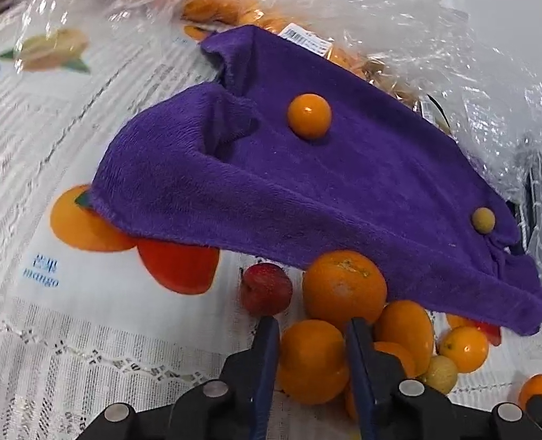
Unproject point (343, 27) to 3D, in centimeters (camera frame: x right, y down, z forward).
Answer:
(8.2, -24.3, 35.4)

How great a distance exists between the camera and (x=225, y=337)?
0.433 ft

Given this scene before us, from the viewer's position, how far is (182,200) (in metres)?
0.141

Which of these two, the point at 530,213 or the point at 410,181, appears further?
the point at 530,213

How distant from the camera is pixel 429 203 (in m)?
0.277

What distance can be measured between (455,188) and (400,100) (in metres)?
0.122

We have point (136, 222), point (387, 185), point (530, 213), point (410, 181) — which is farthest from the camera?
point (530, 213)

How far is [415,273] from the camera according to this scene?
174mm

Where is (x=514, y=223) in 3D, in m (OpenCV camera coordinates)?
(0.268, -0.001, 0.292)

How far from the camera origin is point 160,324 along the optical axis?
123 millimetres

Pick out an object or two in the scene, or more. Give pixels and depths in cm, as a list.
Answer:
- round orange mandarin (311, 360): 11.5 cm

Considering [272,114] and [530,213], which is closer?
[272,114]

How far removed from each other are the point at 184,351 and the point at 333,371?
59 millimetres

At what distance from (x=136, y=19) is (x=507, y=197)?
0.429 meters

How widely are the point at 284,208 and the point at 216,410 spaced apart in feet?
0.313

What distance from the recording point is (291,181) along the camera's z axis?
20.6 cm

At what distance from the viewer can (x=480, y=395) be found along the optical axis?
170 millimetres

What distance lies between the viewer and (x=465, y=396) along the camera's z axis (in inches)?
6.50
